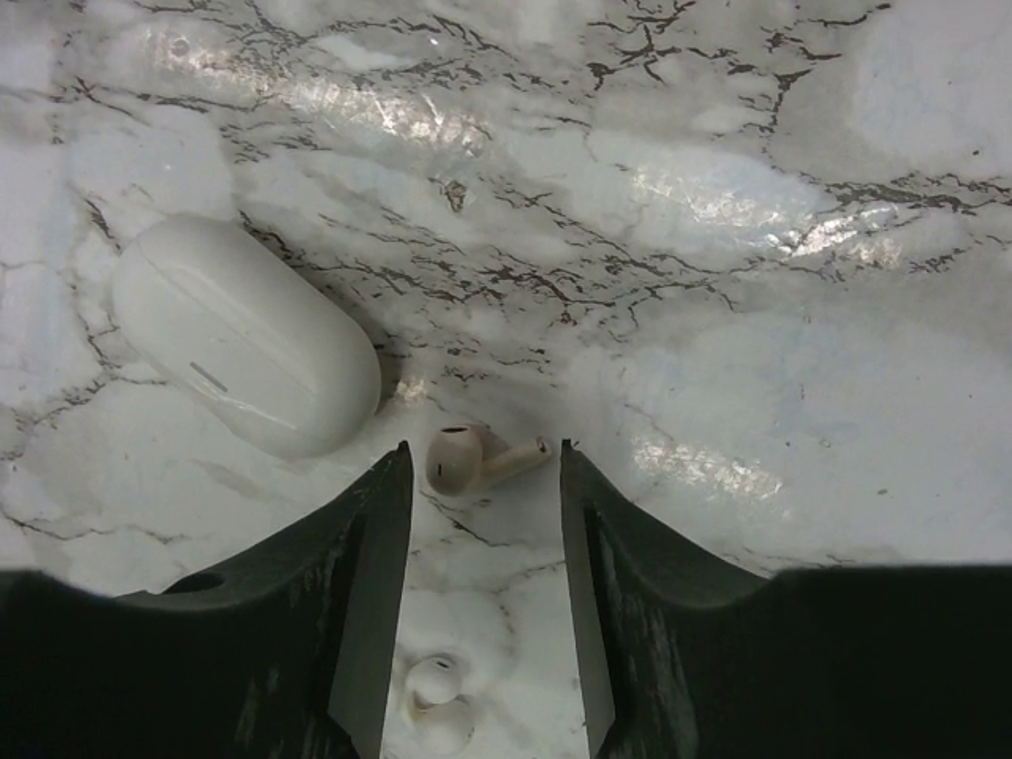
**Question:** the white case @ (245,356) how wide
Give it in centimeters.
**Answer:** Approx. 3.6 cm.

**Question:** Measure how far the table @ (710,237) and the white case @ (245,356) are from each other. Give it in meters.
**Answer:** Approx. 0.111 m.

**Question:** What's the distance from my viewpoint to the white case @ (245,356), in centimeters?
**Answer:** Approx. 13.8 cm.

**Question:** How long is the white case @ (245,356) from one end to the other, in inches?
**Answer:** Approx. 2.5 in.

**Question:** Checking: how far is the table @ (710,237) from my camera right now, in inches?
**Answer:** Approx. 5.8 in.

